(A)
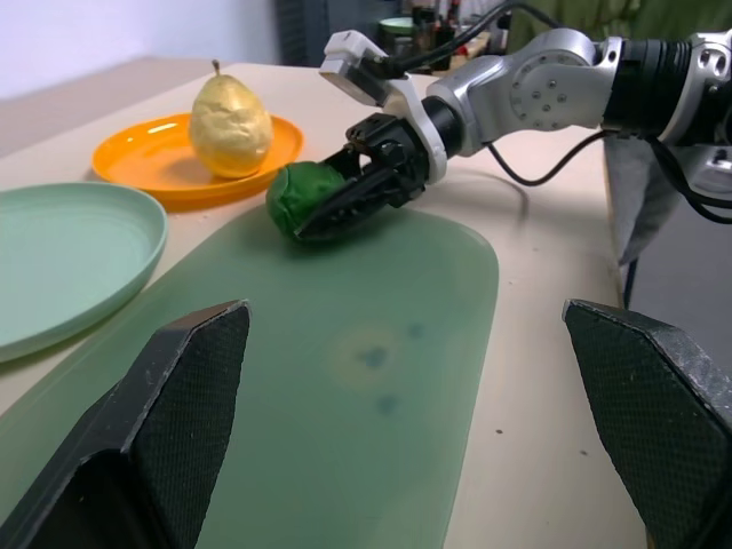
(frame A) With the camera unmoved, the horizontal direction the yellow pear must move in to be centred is right.
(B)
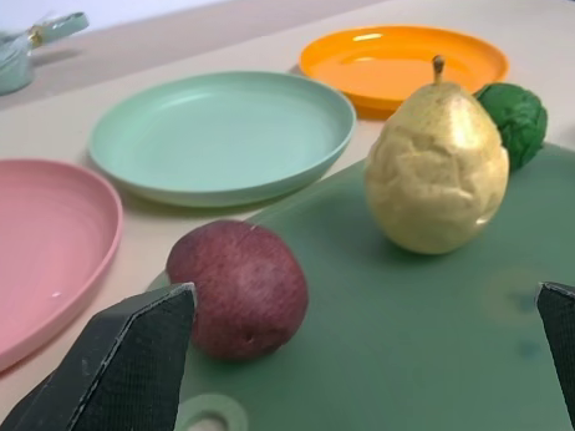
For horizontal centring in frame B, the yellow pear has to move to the left.
